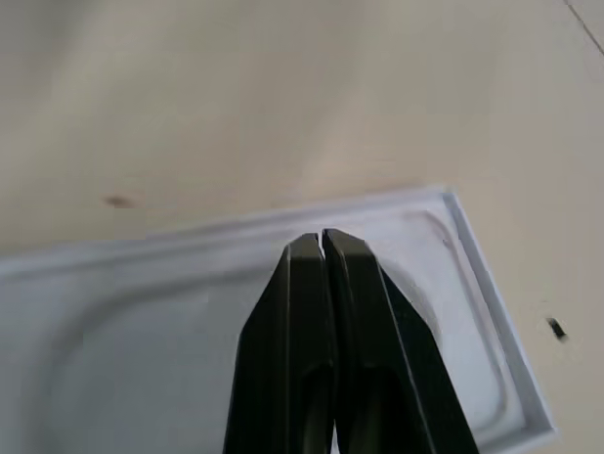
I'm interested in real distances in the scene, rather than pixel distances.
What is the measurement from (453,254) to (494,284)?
20 millimetres

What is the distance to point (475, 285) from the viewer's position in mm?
158

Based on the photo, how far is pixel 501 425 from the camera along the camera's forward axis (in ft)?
0.456

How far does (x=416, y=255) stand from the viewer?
15.9 cm

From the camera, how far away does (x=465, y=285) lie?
158 mm

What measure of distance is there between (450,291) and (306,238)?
9.3 centimetres

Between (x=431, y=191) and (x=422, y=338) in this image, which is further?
(x=431, y=191)

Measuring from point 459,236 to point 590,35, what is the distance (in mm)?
211

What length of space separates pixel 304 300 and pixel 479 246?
0.407 feet

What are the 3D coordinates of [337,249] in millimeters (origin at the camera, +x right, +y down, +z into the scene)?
(7, 5, 77)

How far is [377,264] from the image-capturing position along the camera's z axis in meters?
0.074

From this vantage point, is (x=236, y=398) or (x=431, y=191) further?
(x=431, y=191)

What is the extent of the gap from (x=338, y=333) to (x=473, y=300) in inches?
4.37

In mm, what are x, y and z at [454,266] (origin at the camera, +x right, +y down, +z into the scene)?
(64, 16, 160)

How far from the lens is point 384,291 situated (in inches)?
2.69

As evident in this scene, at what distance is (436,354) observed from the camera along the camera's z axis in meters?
0.062

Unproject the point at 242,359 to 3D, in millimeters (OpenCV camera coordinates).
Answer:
(-9, 21, 61)

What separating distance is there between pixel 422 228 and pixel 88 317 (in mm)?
131

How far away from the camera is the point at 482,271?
0.528 feet

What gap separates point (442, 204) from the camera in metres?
0.170
